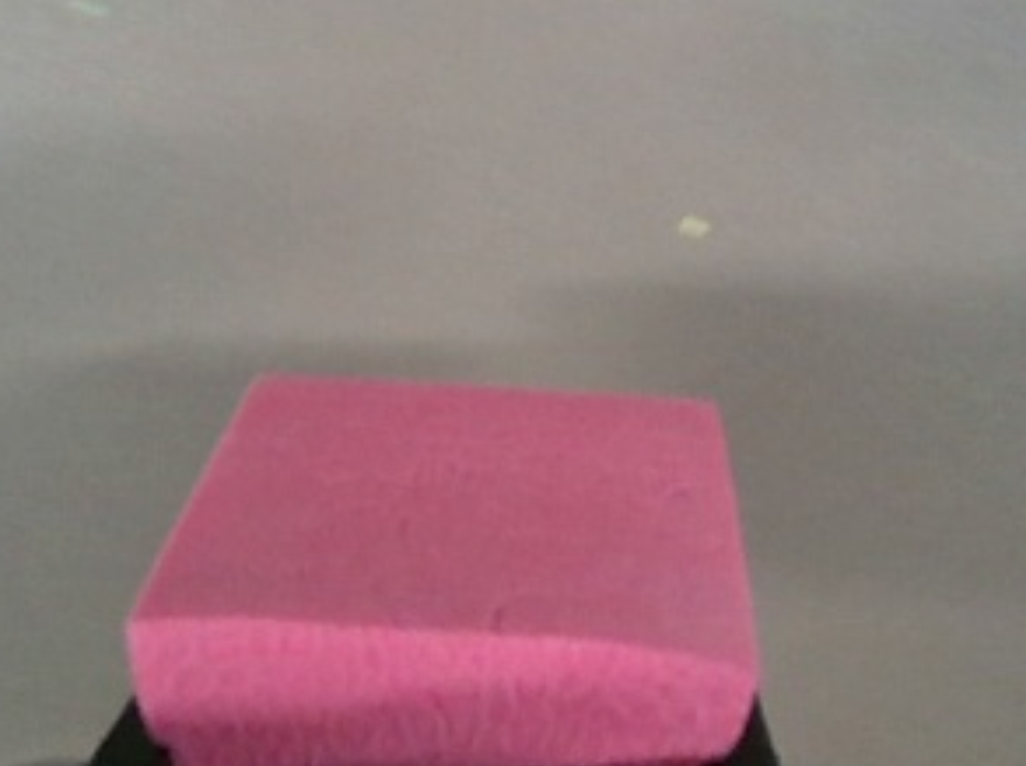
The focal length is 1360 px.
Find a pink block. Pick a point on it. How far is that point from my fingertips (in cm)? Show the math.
Where the fingertips would meet: at (454, 744), depth ≈ 16.4 cm
Pink block: at (446, 620), depth ≈ 13.1 cm
Ahead = object depth - fingertip depth = 13.1 - 16.4 = -3.3 cm
Right of the fingertips ≈ 0.1 cm
Down from the fingertips ≈ -2.5 cm
Distance = √(ahead² + right² + down²) = √((-3.3)² + 0.1² + (-2.5)²) = 4.1 cm
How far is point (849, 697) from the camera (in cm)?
27.7
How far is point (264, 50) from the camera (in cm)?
25.5
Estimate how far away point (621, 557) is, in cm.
14.2
